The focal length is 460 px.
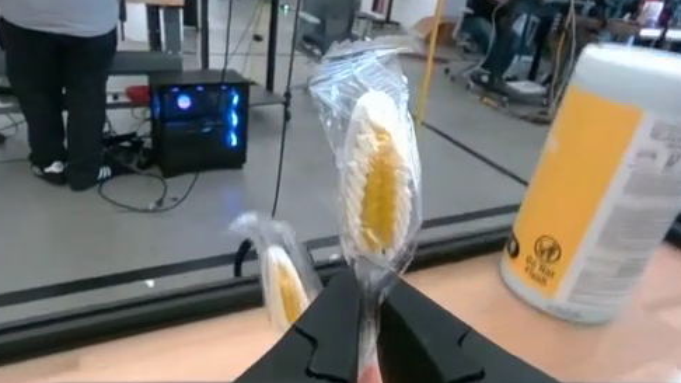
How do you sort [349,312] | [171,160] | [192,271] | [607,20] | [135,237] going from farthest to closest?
1. [607,20]
2. [171,160]
3. [135,237]
4. [192,271]
5. [349,312]

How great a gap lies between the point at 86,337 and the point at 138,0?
2.185 m

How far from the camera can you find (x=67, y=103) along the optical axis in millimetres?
1845

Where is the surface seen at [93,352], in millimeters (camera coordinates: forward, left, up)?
(291, 165, -108)

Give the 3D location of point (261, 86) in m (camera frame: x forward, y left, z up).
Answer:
(3.312, 0.580, 0.763)

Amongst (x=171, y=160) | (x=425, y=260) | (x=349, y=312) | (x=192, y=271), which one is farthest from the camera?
(x=171, y=160)

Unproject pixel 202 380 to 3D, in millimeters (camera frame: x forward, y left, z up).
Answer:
(285, 89, -122)

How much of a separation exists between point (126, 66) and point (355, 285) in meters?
2.426

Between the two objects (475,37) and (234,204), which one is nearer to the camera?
(234,204)

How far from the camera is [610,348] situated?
369mm

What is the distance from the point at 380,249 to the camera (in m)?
0.100

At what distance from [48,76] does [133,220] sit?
0.663 m

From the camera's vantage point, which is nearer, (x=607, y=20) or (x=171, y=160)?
(x=171, y=160)

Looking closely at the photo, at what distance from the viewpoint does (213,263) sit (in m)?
1.729

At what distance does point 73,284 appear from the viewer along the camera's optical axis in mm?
1530

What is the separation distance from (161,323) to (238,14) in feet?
9.944

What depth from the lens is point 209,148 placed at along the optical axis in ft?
7.705

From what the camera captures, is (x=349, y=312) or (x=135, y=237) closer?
(x=349, y=312)

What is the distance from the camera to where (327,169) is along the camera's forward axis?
2.621m

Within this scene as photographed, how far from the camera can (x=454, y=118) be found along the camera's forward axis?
12.536 feet

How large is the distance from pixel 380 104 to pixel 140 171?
2445mm

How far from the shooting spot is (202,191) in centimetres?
222.1

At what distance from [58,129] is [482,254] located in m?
2.046
